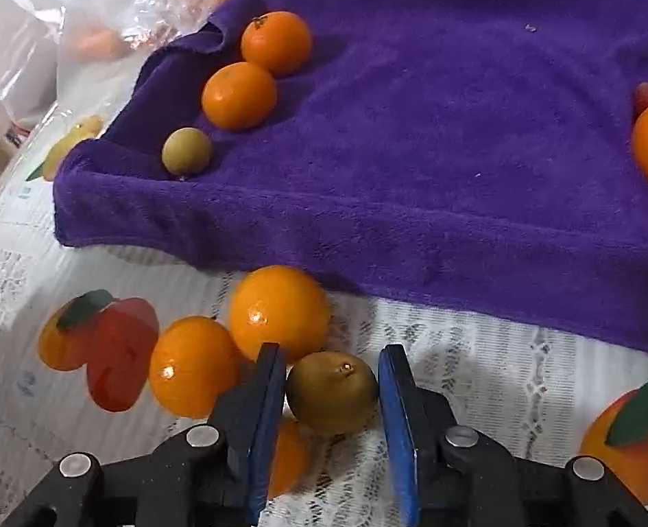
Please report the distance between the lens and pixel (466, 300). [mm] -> About 134 mm from the camera.
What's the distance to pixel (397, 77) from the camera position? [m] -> Approximately 0.206 m.
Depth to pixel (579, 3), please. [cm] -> It's about 18.5 cm away.
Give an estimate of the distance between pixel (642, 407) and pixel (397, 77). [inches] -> My estimate is 7.5 in.
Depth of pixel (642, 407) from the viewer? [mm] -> Approximately 103 mm.
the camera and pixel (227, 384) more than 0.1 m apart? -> Yep.
